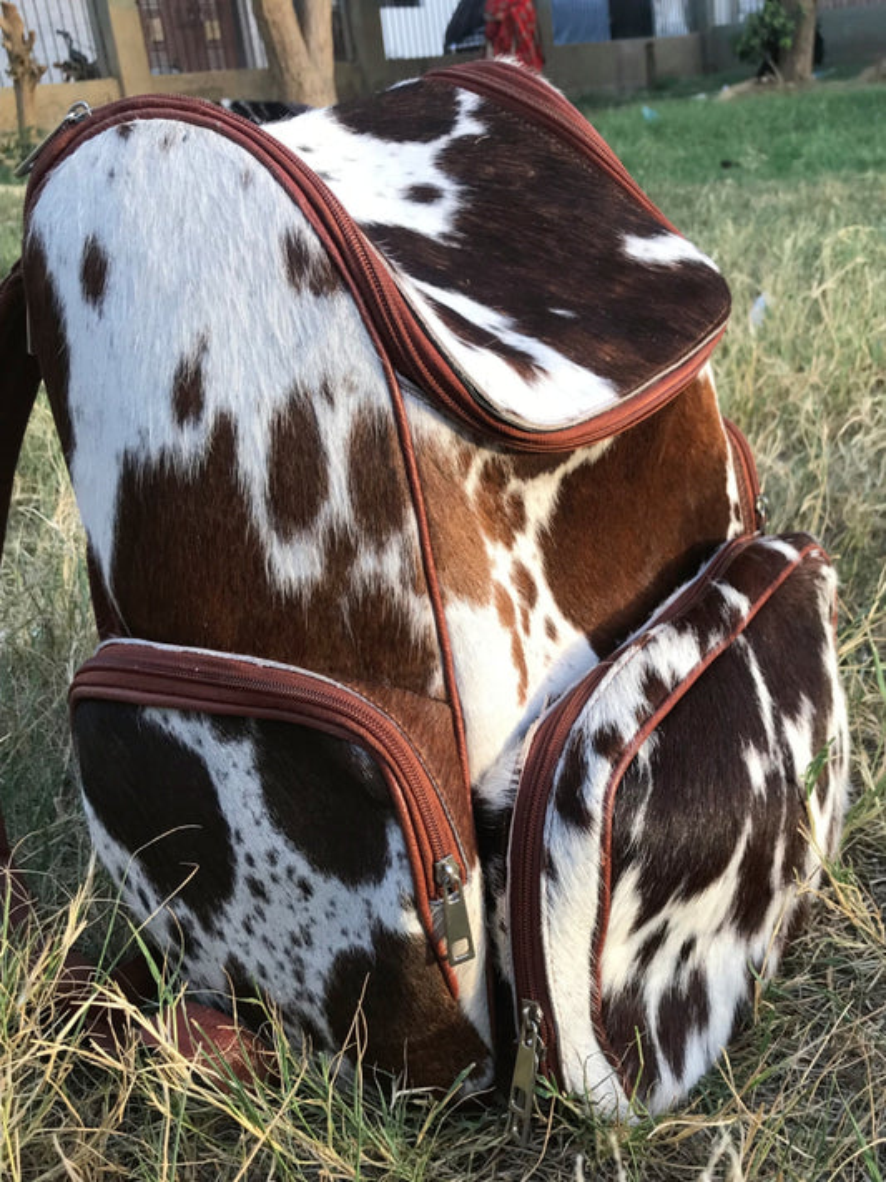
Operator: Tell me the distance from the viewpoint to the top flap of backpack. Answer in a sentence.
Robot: From the lens, the top flap of backpack is about 0.632 m away.
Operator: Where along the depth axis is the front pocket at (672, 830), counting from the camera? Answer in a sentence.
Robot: The front pocket at (672, 830) has a depth from the camera of 0.567 m.
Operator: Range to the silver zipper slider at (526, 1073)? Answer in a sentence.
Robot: The range from the camera to the silver zipper slider at (526, 1073) is 0.567 m.
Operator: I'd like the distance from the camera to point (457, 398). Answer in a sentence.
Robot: Point (457, 398) is at a depth of 0.541 m.
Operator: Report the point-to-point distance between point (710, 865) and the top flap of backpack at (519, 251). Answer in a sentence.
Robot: The vector from point (710, 865) to the top flap of backpack at (519, 251) has a length of 0.214 m.
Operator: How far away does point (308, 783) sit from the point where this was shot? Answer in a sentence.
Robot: The distance between the camera and point (308, 783) comes out to 0.551 m.
